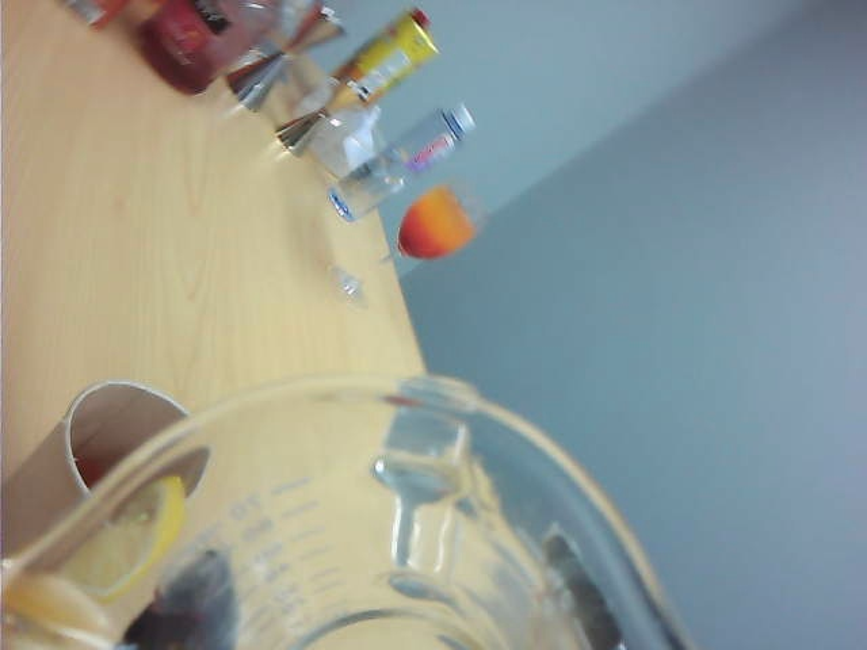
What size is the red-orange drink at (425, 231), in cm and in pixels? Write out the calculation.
Real size ≈ 9.0 cm
Edge pixels: (400, 248), (462, 207)
Apparent size = sqrt((462 - 400)^2 + (248 - 207)^2) = 74 px
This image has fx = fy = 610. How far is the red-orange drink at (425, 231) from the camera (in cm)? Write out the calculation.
Depth = focal length * real size / apparent size = 610 * 9.0 / 74 = 74.2 cm
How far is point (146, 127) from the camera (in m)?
0.61
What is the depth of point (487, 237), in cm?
255.1
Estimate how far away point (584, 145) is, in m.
2.44
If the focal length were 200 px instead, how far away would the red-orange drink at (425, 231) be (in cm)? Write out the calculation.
Depth = focal length * real size / apparent size = 200 * 9.0 / 74 = 24.3 cm
